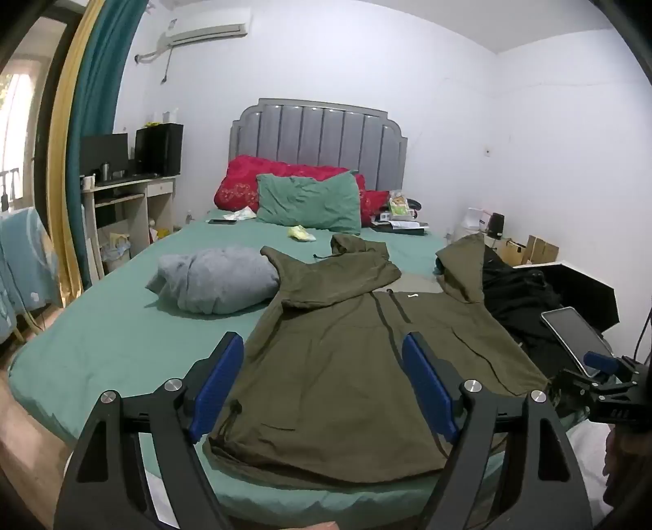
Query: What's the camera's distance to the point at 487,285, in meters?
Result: 0.637 m.
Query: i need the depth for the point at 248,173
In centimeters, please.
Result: 154.9 cm.
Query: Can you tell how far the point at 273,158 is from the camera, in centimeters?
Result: 184.8 cm.
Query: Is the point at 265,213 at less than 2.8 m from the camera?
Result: Yes.
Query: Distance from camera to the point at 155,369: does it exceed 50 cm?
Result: No.
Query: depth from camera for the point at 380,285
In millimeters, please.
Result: 751 mm.
